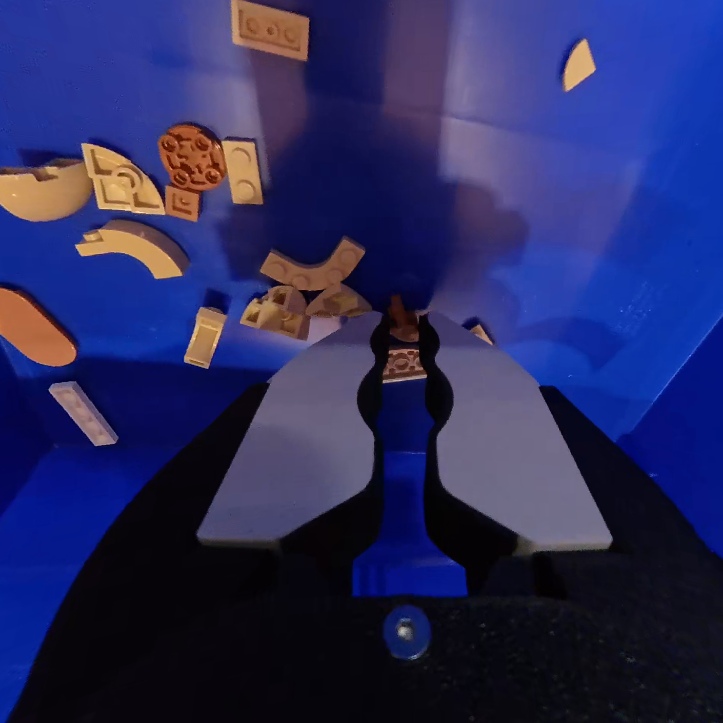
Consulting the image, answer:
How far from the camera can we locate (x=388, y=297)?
0.469ft

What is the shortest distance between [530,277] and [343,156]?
7.4 centimetres

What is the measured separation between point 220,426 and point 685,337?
17.8 centimetres

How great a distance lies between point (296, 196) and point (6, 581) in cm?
15.7

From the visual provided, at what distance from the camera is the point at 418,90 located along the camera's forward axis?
4.00 inches

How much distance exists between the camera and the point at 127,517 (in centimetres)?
7.1

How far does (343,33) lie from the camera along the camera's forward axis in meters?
0.094

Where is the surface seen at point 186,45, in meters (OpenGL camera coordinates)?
(-0.039, 0.073, -0.097)

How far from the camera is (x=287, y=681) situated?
0.157 feet

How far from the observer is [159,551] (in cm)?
6.6

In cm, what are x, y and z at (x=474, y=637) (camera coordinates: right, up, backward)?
(1.4, -3.3, -4.9)

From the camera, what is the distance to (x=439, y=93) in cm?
10.2

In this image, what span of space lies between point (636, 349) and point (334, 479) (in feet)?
0.491

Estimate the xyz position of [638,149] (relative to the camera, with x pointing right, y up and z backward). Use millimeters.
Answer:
(81, 62, -110)

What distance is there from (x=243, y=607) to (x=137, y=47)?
11.6 cm

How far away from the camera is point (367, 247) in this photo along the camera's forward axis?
130 millimetres

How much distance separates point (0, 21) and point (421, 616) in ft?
0.464

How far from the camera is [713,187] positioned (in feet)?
0.383
